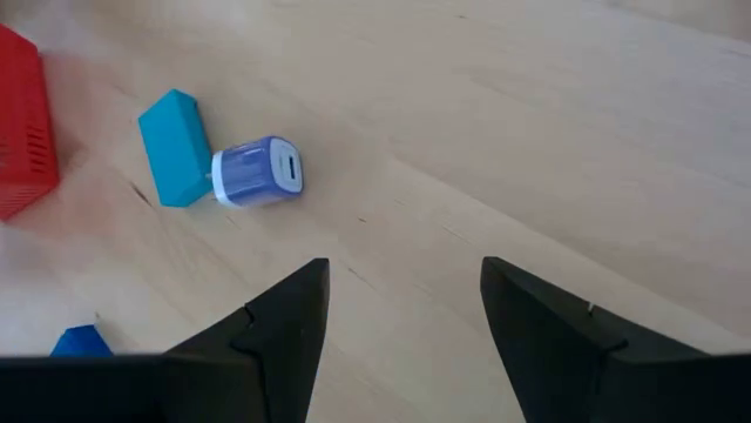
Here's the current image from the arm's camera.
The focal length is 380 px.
> If you guide a person sharing the camera's view toward the lavender charger by clock directions, with 12 straight ahead, is it closer to 3 o'clock or 9 o'clock?
9 o'clock
> From the middle of the image, which direction, left or right, should a sideways sweep go so that it meets the lavender charger on its way to the border?
Left
